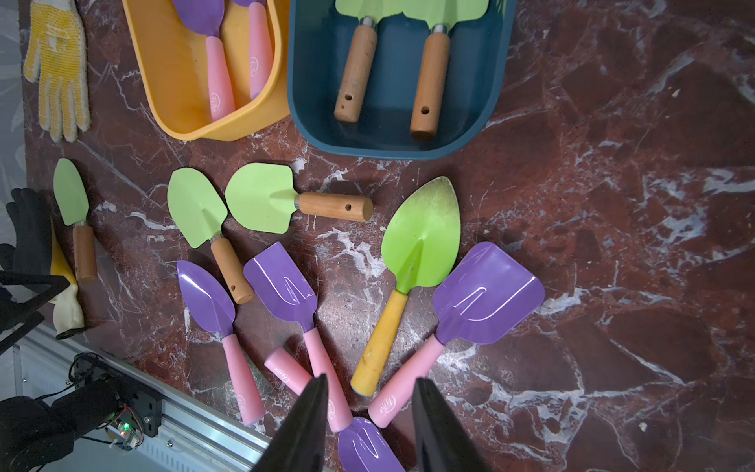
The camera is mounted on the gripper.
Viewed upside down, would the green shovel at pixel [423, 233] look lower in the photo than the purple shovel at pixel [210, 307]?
yes
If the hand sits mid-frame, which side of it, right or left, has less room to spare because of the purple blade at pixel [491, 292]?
right
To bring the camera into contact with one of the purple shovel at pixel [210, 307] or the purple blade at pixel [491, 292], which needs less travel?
the purple blade
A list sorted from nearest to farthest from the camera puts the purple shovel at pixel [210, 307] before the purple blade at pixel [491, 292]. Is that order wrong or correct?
wrong
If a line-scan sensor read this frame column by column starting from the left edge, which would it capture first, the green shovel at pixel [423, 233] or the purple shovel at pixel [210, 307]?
the purple shovel
